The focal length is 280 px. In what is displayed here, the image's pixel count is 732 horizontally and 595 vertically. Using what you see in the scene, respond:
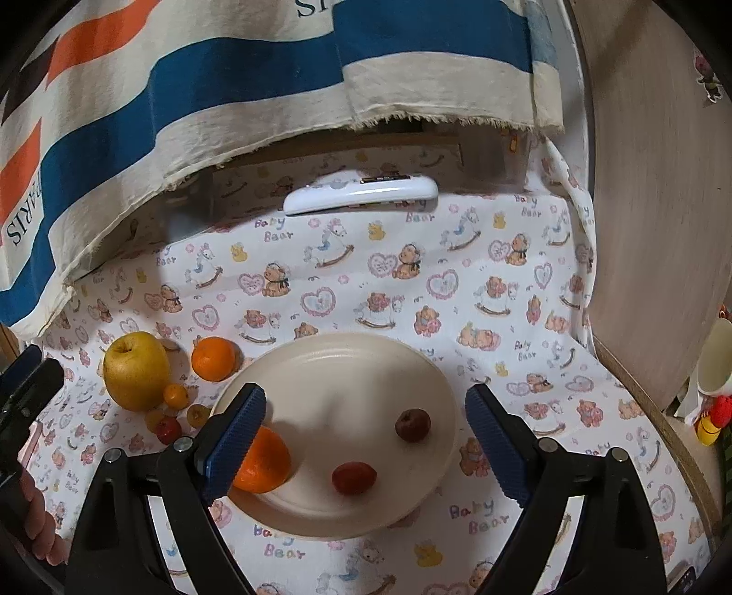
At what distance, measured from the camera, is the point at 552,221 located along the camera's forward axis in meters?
0.262

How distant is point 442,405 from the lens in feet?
0.653

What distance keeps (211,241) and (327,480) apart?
238 millimetres

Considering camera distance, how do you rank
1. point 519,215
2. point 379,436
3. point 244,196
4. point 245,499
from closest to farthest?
point 245,499 < point 379,436 < point 519,215 < point 244,196

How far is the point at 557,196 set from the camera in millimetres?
261

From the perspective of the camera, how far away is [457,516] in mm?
140

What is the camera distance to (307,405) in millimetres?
230

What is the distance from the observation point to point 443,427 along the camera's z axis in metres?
0.183

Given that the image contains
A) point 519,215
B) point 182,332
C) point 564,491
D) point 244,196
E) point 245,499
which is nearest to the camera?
point 564,491

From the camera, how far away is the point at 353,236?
0.254m

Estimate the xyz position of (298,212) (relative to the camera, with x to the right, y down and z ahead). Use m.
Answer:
(-0.063, -0.088, 0.242)

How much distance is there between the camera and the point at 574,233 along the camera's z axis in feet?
0.871

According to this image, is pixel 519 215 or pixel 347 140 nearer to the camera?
pixel 519 215

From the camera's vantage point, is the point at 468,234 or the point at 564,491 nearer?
the point at 564,491

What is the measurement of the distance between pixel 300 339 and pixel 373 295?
8.7 cm

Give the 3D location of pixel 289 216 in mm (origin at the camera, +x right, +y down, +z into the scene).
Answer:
(-72, -86, 247)

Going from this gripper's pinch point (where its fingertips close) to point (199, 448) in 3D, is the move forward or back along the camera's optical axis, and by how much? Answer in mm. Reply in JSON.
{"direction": "back", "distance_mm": 64}

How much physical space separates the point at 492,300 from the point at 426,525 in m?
0.237

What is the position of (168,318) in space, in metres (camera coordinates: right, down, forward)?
(-0.238, 0.012, 0.277)

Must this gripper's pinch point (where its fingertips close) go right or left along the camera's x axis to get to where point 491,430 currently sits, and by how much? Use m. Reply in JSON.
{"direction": "right", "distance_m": 0.042}

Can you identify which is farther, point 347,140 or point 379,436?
point 347,140

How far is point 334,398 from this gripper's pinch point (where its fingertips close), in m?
0.117

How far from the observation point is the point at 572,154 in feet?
0.770

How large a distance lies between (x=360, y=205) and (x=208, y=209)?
172 millimetres

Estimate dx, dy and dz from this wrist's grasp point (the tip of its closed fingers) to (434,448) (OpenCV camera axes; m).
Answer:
(0.046, 0.060, 0.044)

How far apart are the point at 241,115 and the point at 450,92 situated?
160 mm

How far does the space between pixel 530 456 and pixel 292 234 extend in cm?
24.5
